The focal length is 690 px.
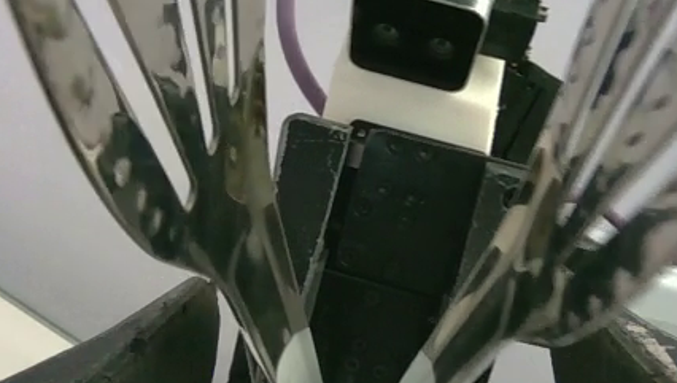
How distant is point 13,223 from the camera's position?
0.775m

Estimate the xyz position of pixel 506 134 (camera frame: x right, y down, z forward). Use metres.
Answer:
(0.075, -0.025, 0.301)

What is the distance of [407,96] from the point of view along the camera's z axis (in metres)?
0.232

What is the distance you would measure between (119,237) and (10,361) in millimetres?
186

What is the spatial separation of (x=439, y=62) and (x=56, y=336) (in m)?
0.588

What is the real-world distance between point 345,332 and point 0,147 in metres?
0.668

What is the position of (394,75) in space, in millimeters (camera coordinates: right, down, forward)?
(19, -39, 232)

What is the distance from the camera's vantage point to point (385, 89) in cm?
23.3

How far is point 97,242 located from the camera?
76.9cm

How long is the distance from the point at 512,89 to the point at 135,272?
1.898 feet

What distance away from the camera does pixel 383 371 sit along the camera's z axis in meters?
0.211

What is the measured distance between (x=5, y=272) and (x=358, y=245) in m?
0.684

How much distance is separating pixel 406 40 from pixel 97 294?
0.648 m

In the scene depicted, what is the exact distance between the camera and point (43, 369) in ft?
0.316

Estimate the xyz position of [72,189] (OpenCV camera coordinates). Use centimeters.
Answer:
(-28.6, -0.1, 76.3)

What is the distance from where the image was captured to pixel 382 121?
0.760ft

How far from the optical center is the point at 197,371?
0.435 feet

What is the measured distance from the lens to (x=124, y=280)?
772mm
